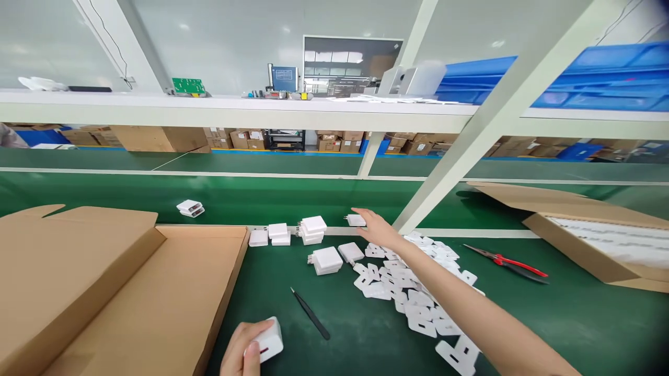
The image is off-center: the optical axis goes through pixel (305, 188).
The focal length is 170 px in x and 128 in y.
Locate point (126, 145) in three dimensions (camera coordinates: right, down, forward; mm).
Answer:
(-1231, -394, 1141)

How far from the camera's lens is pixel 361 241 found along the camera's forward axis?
1.637ft

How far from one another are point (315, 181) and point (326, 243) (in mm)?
608

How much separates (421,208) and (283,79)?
3062 millimetres

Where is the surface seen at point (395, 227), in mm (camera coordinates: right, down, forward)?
(283, 159, 521)

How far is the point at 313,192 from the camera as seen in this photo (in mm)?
1098

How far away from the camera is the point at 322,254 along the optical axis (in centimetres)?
37.1

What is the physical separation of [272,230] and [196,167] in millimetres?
1278

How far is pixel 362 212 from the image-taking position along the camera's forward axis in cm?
45.0

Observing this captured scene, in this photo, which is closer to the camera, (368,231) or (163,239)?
(368,231)

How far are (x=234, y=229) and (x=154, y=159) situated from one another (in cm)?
122.1

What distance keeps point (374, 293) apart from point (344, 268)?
0.280 feet

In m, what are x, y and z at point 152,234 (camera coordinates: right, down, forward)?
(-0.415, 0.162, 0.449)

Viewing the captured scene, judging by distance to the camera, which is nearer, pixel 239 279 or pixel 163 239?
pixel 239 279

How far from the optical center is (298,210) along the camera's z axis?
122.8 centimetres

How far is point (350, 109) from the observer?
0.275 metres

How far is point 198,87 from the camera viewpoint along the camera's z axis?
11.73 inches

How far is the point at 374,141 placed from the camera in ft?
2.400

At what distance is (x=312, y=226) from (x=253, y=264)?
0.206 metres

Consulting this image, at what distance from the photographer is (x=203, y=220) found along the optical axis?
1376mm
